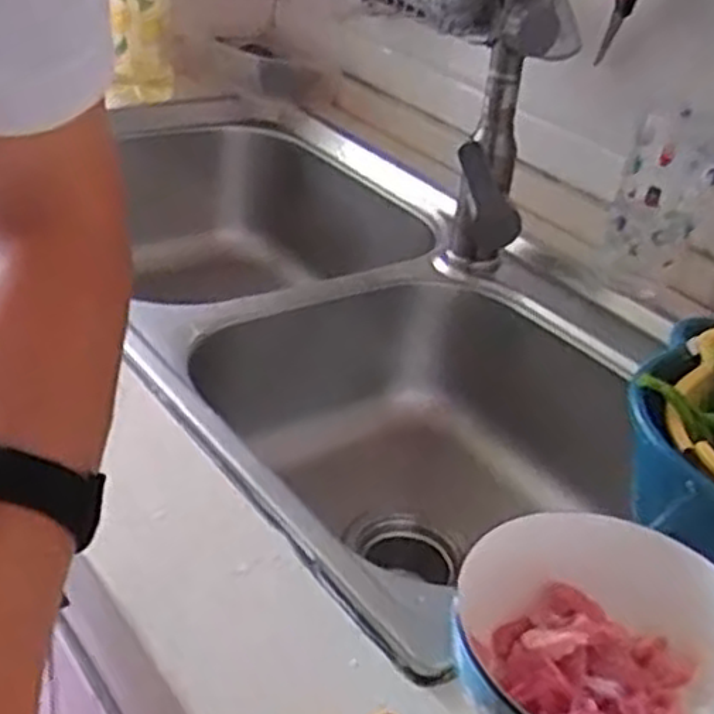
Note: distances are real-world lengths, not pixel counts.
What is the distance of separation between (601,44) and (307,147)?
1.219 feet

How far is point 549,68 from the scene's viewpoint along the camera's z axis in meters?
0.902

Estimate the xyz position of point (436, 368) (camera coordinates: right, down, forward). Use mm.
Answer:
(70, 10, 813)

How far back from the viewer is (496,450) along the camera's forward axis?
82.1cm

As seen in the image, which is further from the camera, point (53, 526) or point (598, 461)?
point (598, 461)

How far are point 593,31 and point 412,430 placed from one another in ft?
1.307

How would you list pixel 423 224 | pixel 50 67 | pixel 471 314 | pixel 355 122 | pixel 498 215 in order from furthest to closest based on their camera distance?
pixel 355 122 → pixel 423 224 → pixel 471 314 → pixel 498 215 → pixel 50 67

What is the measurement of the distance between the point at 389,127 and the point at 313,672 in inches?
30.83

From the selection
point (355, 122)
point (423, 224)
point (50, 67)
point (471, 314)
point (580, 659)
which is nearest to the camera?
point (50, 67)

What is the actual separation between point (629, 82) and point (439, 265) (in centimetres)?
23.5

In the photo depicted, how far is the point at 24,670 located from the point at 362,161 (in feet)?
2.559

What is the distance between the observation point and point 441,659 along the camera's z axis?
0.429 metres

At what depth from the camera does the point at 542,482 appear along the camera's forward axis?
0.801 metres

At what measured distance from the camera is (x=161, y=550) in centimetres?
47.4

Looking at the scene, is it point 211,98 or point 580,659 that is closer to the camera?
point 580,659

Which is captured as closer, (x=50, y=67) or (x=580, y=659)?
(x=50, y=67)

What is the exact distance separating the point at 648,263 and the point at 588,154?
0.499 ft

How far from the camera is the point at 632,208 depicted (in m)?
0.772

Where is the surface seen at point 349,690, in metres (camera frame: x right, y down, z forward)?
(-0.003, 0.150, 0.417)

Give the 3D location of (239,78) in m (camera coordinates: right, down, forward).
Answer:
(-0.142, -0.337, 1.104)

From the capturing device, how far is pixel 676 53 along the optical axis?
791 mm

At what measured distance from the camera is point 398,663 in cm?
43.1

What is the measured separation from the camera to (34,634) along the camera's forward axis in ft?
1.108
